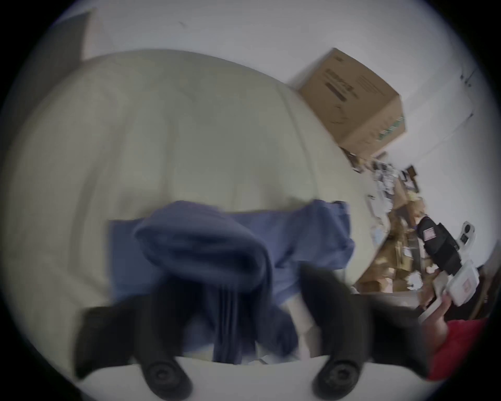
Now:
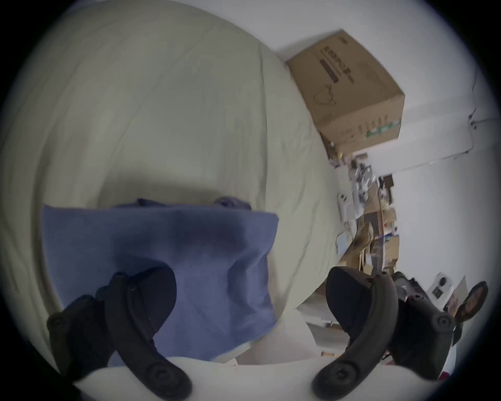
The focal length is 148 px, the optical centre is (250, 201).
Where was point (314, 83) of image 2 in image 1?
[325, 104]
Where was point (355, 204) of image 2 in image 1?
[382, 199]
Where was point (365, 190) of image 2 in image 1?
[389, 186]
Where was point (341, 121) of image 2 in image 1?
[355, 133]
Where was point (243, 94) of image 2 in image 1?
[289, 136]
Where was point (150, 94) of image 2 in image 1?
[247, 146]
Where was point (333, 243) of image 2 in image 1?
[368, 236]
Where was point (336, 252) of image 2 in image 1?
[373, 243]
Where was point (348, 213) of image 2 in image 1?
[377, 209]
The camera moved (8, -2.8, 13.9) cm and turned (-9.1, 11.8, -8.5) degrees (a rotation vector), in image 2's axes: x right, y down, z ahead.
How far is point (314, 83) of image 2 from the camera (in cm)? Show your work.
Match in image 1: (325, 104)
Lens distortion: too large to triangulate
Depth by eye ≈ 58.9 cm
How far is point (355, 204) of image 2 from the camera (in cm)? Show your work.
Match in image 1: (382, 199)
Lens distortion: too large to triangulate
Depth by eye ≈ 61.3 cm
